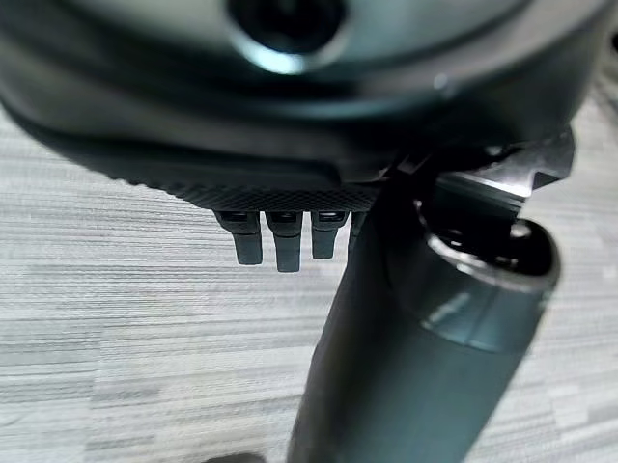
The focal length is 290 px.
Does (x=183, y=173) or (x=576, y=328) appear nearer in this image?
(x=183, y=173)

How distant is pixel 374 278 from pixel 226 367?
19.82 inches

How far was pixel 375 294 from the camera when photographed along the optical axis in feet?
0.216

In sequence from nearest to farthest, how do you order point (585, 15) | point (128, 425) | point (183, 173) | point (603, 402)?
1. point (585, 15)
2. point (183, 173)
3. point (128, 425)
4. point (603, 402)

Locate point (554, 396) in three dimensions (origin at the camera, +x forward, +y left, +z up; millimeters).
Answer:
(678, -536, -357)

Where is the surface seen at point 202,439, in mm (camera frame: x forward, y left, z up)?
(459, 186, -306)

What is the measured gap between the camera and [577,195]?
88.5 centimetres

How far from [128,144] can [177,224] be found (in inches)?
20.53

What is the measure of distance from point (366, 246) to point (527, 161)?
37 millimetres

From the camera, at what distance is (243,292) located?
0.533 metres

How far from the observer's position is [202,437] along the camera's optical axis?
45.9 centimetres

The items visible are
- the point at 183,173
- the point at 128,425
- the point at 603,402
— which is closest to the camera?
the point at 183,173

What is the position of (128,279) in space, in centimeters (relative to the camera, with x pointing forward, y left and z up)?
(48.7, 31.9, -6.1)

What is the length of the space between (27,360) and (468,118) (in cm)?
61.6

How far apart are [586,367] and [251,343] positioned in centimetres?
81.7

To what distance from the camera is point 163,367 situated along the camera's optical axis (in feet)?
1.540

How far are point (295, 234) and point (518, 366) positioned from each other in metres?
0.105

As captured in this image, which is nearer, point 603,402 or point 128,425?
point 128,425

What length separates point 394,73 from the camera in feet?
0.167

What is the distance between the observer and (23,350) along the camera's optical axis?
425 millimetres

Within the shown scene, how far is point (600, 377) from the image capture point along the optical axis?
729 millimetres

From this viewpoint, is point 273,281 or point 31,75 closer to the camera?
point 31,75

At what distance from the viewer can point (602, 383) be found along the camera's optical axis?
726 millimetres
